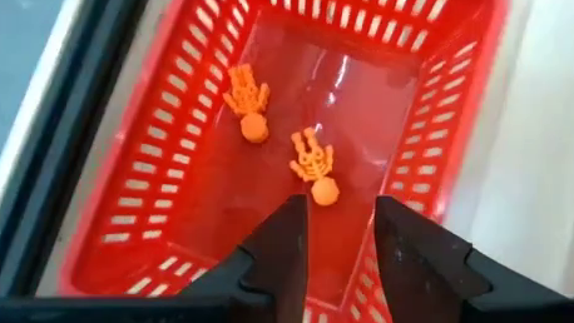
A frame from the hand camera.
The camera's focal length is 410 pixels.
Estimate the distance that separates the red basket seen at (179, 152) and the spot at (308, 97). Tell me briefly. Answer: 6.4 centimetres
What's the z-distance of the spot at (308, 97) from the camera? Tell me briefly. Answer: Looks like 19.1 centimetres.
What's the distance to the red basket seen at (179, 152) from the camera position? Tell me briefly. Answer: 17.8 centimetres.
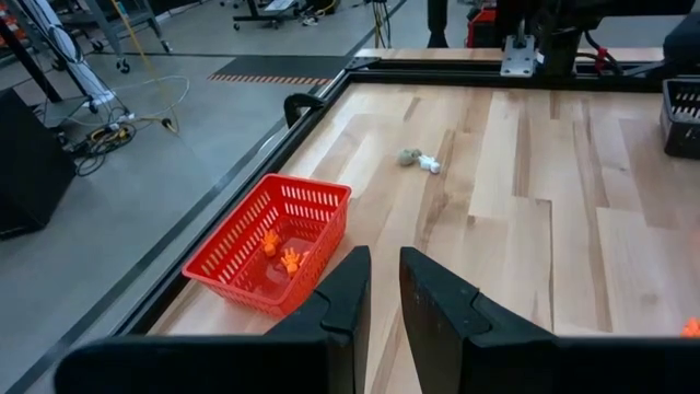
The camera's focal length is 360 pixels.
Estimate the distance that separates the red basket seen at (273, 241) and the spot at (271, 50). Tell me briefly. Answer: 349.2 centimetres
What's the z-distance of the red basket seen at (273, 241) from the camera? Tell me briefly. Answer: Looks like 39.7 centimetres.
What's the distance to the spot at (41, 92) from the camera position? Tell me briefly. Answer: 316.5 centimetres.
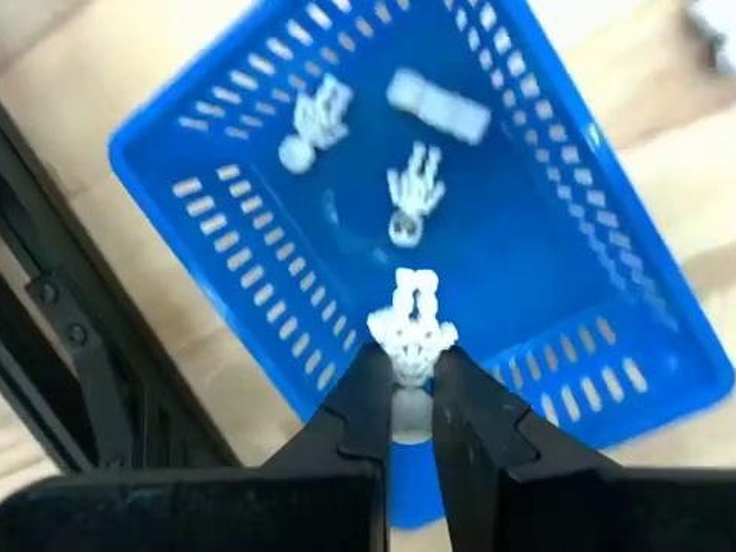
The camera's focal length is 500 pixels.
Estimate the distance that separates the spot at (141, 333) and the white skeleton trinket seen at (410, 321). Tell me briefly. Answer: 15.3 centimetres
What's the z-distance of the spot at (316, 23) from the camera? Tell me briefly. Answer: Looks like 13.7 centimetres.
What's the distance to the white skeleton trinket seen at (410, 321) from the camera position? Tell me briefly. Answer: 10.5 centimetres.
